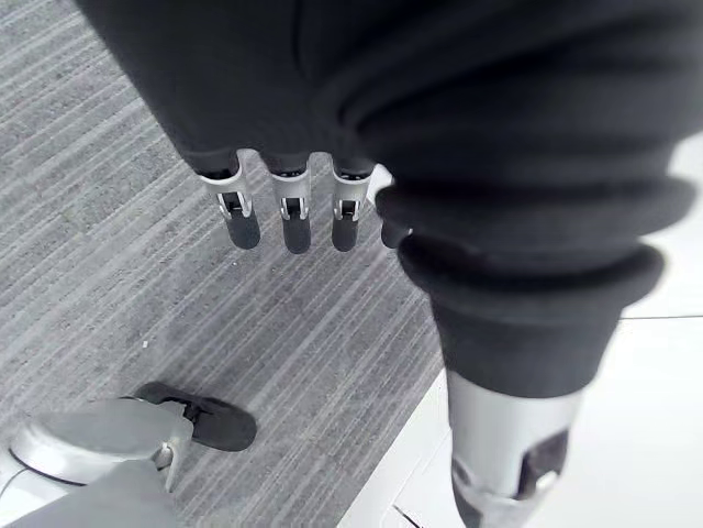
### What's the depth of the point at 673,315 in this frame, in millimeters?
455 mm

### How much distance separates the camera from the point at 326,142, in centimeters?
7.5 cm

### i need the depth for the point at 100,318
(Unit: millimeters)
455 mm

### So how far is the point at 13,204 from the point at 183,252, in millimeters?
223 mm

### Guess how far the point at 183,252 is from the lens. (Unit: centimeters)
48.6 cm

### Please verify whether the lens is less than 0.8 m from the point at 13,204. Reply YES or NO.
YES

